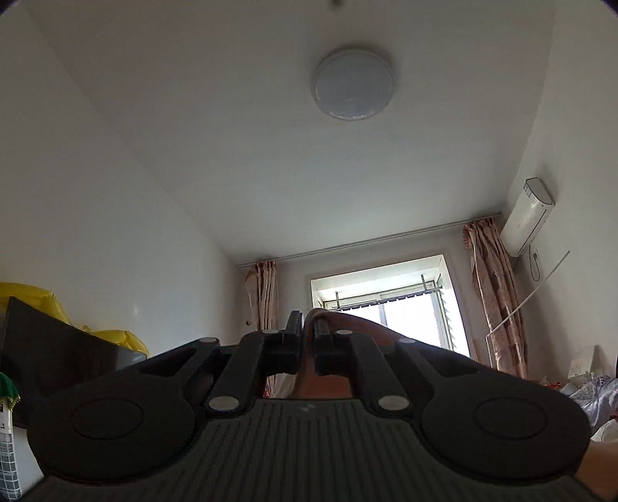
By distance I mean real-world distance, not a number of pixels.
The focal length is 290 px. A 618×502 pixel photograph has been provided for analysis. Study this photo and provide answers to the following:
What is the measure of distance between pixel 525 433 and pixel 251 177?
2.189 meters

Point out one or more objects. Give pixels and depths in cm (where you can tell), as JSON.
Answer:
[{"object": "yellow bag", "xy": [23, 297]}, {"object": "orange-brown garment", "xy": [361, 328]}, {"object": "round lamp", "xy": [353, 83], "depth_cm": 146.0}]

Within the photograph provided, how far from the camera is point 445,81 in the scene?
145.1 centimetres

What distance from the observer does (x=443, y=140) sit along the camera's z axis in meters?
1.869

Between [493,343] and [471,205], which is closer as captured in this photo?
[493,343]

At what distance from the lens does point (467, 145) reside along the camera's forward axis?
1894mm

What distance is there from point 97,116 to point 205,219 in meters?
1.328

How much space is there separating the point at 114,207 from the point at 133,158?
1.456ft

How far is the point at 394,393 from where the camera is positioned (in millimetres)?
64

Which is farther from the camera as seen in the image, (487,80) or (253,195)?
(253,195)

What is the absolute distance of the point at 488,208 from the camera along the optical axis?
2.584 metres

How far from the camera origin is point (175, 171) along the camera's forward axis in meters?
1.926

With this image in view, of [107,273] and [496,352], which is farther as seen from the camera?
[496,352]

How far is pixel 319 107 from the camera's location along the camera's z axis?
161.0 cm

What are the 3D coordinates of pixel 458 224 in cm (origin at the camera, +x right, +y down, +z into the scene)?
(157.5, -28.3, 279.6)

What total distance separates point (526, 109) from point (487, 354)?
2.095 m

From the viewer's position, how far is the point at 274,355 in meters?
0.099

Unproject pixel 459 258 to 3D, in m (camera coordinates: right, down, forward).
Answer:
(1.527, 0.073, 2.685)
